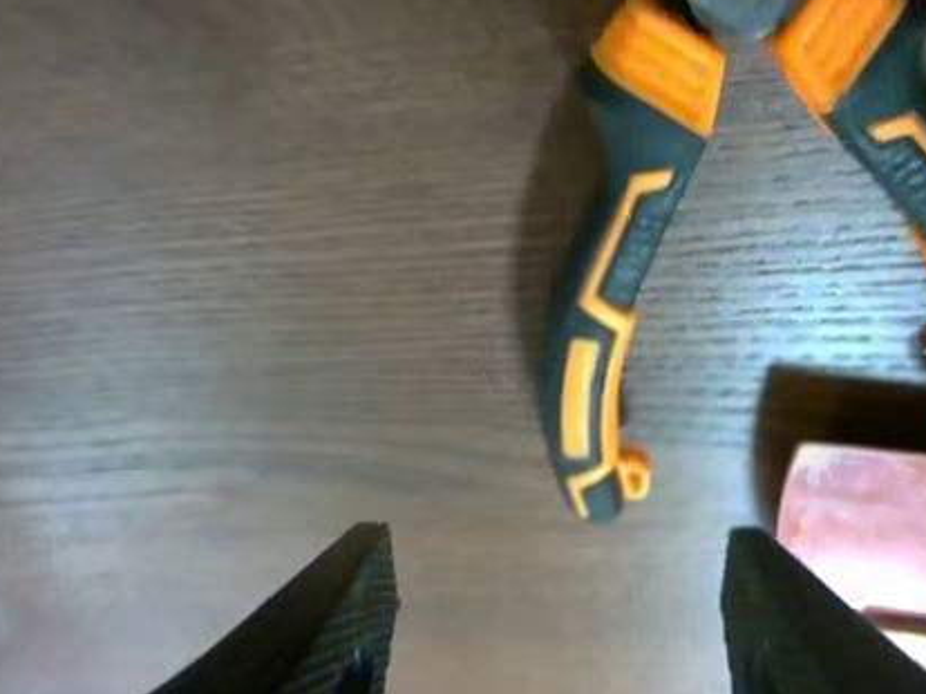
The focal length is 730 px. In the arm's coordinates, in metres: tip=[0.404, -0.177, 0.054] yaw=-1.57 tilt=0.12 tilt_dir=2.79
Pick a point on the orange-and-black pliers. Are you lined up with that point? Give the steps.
Orange-and-black pliers: at (837, 14)
Where the gripper would land: (560, 368)
Offset right in the image: about 0.037 m
Offset up in the image: about 0.061 m
Image right, in the arm's axes = (cos(yaw), sin(yaw)) = (cos(-1.57), sin(-1.57)) = (0.001, -1.000)
Image up, in the arm's axes = (-sin(yaw), cos(yaw)) = (1.000, 0.001)
Move = offset right * image right + offset up * image up = 0.037 * (0.001, -1.000) + 0.061 * (1.000, 0.001) = (0.061, -0.037) m
Goal = tip + move = (0.404, -0.177) + (0.061, -0.037) = (0.465, -0.214) m
Length of the move = sqrt(0.061^2 + (-0.037)^2) = 0.071 m
Lined up (within 0.02 m)? 0.071 >= 0.02, so no
